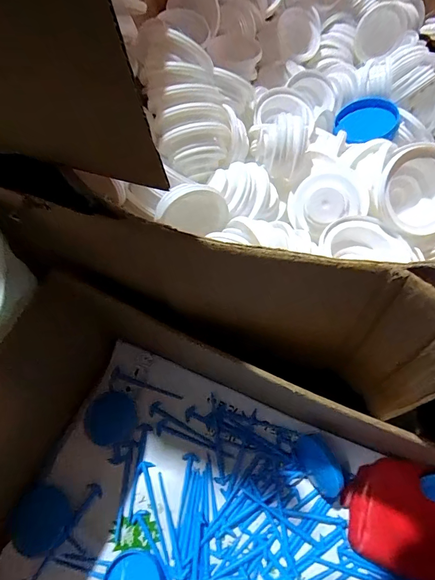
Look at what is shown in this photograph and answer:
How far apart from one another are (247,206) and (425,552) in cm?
50.1

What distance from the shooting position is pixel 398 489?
1.480 ft

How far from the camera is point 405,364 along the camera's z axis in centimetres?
26.9

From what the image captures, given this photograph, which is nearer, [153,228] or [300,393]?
[153,228]

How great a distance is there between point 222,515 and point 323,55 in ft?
2.376

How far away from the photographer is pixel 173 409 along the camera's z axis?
0.549 metres

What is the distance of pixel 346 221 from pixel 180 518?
46.5 cm

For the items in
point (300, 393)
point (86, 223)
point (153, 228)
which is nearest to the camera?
point (153, 228)

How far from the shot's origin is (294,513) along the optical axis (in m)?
0.476

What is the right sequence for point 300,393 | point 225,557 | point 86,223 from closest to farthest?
point 86,223 < point 300,393 < point 225,557

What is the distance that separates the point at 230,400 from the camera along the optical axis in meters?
0.544

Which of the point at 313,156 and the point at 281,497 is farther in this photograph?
the point at 281,497

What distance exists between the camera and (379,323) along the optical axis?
0.870ft

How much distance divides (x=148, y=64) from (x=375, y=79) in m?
0.333

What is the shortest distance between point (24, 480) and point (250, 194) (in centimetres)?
54.5

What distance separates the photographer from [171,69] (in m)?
0.301

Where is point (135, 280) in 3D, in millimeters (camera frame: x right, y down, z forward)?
(-92, -11, 369)

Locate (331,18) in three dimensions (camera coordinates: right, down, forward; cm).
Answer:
(18.6, -44.3, 53.7)

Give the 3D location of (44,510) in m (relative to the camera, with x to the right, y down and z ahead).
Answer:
(-0.259, 0.330, 0.493)

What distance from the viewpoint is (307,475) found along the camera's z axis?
0.495m

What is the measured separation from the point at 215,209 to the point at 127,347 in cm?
35.8

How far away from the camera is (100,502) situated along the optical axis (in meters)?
0.493
